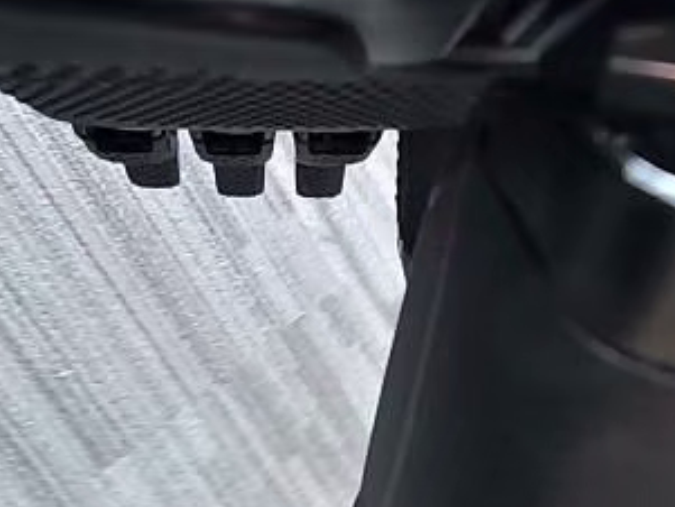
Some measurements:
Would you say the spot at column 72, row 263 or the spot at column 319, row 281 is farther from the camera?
the spot at column 319, row 281
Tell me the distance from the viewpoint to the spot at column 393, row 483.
6.9cm
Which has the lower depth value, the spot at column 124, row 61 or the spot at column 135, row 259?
the spot at column 124, row 61
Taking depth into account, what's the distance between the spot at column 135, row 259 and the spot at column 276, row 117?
53.9cm
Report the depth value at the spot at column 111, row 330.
57.8cm
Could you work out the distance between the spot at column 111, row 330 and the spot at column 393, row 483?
55.1cm
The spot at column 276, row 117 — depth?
8.4cm
